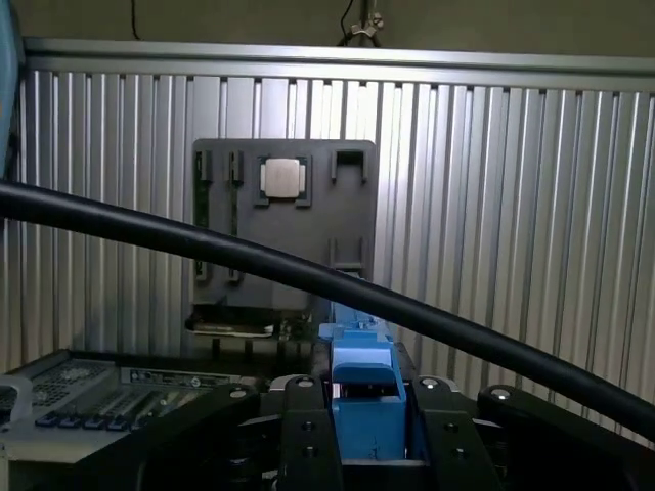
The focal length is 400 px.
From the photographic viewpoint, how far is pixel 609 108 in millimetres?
448

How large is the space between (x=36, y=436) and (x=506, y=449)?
371 mm

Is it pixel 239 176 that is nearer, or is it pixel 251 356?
pixel 239 176

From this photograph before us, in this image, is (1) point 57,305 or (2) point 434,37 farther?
(2) point 434,37

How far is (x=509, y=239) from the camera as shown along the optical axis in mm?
458

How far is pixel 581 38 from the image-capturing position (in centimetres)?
126.2

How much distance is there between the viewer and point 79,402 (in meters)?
0.380

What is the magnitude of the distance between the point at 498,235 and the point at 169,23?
4.239 feet

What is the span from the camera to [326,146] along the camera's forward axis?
1.484 feet

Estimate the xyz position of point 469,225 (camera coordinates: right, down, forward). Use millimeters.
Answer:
(162, -28, 458)

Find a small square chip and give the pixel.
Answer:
(281, 177)

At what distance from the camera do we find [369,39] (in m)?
0.929

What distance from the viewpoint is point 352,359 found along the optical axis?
119 mm

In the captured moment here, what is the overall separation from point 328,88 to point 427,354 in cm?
32.8

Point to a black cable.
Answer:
(236,251)

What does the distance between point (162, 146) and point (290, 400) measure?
43.6 cm

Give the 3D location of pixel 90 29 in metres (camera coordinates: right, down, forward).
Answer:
(-0.766, -0.715, 1.288)

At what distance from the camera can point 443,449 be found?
0.080m

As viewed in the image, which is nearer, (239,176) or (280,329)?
(280,329)
